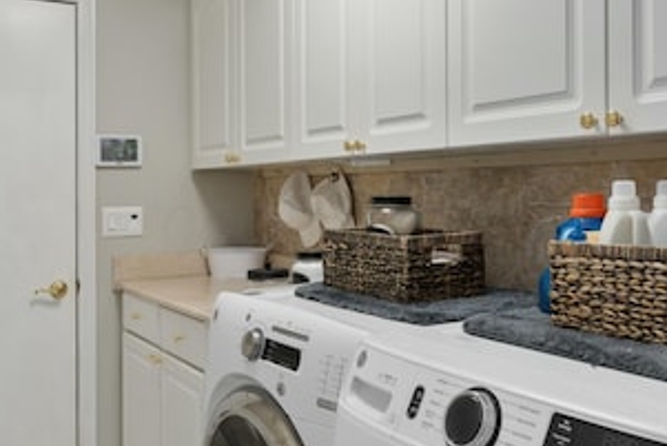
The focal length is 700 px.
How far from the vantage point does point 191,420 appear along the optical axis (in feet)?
7.09

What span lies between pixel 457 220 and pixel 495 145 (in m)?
0.52

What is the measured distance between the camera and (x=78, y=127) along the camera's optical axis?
2748mm

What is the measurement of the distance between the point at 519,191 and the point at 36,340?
189cm

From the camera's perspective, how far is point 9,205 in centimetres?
261

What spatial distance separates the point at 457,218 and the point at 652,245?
89 cm

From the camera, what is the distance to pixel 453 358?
1049mm

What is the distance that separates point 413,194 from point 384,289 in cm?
63

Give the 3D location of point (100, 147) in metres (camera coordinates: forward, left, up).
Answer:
(2.80, 0.94, 0.31)

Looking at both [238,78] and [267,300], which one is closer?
[267,300]

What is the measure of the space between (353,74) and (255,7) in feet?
2.21

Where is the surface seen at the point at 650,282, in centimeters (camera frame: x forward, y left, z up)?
(114, -50, -9)

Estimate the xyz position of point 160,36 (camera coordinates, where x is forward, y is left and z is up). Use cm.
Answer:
(295, 73, 79)

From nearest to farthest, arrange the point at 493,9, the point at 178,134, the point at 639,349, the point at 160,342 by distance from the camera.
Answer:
1. the point at 639,349
2. the point at 493,9
3. the point at 160,342
4. the point at 178,134

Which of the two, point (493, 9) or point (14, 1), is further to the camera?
point (14, 1)

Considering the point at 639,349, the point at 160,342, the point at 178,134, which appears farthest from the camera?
the point at 178,134

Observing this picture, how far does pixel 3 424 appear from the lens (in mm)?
2615

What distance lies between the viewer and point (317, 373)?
131 cm

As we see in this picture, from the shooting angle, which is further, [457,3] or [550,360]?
[457,3]

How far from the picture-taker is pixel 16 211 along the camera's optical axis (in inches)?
103

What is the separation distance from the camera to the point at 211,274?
2930mm

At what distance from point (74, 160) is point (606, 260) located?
85.1 inches

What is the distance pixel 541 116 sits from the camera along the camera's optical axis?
4.86ft
